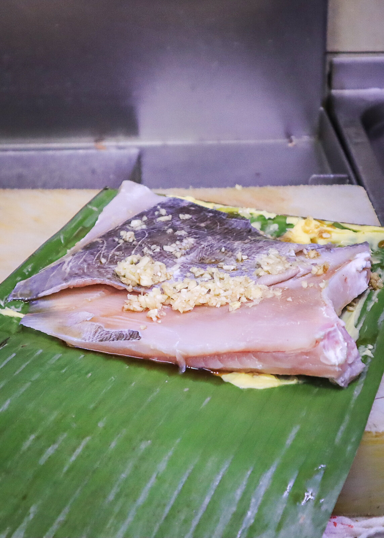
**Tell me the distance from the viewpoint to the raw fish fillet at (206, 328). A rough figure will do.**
55 cm

